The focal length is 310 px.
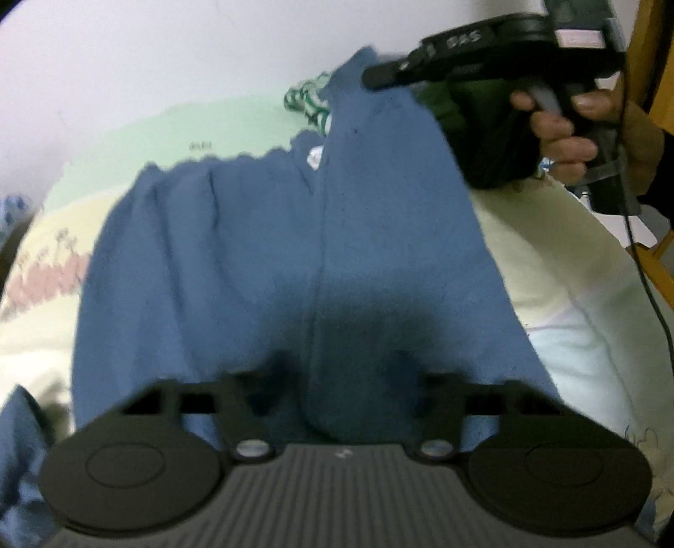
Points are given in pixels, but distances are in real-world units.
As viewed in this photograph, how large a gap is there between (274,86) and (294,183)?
338 millimetres

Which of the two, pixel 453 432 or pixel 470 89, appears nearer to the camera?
pixel 453 432

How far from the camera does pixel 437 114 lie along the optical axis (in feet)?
1.07

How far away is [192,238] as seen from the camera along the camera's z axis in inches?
8.59

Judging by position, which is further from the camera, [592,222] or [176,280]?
[592,222]

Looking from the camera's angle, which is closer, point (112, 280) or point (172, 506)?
point (172, 506)

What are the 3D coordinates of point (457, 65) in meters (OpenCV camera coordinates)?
(0.067, -0.130, 0.148)

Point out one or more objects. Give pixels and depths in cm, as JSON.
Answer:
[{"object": "blue knitted garment", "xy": [253, 253], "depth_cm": 22.5}]

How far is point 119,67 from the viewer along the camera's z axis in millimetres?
316

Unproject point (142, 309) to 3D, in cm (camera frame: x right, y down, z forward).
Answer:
(-13.6, 1.9, 17.7)

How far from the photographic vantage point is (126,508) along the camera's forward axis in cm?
3.3

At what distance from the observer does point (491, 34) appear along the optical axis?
11.7cm

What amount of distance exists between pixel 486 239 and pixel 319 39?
0.46 m

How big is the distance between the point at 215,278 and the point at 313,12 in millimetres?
503

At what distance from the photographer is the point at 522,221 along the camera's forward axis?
1.061ft

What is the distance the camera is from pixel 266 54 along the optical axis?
0.43m

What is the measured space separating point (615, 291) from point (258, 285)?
38.1 cm

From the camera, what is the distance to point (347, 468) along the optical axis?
0.174ft
